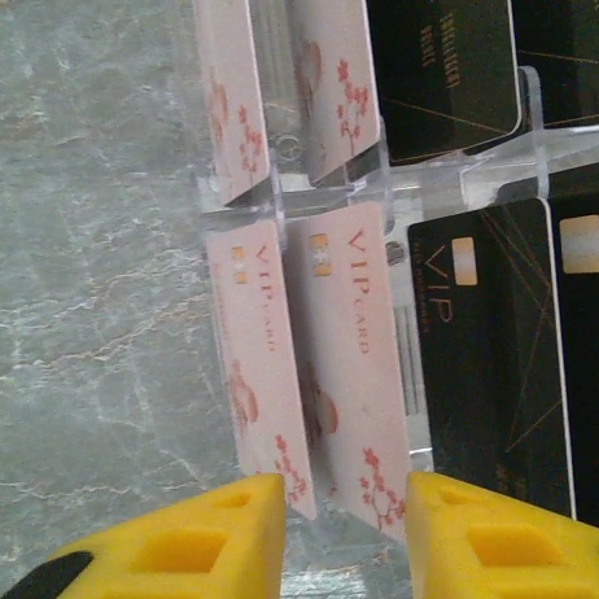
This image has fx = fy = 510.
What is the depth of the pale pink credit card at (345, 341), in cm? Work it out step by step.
Real size ≈ 8.2 cm
Edge pixels: (331, 212), (365, 520)
Size in pixels = √((365 - 331)² + (520 - 212)²) = 310 px
Depth = focal length · real size / size in pixels = 510 · 8.2 / 310 = 13.5 cm
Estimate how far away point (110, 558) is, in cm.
6.2
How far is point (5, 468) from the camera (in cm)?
18.2
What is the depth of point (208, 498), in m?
0.079
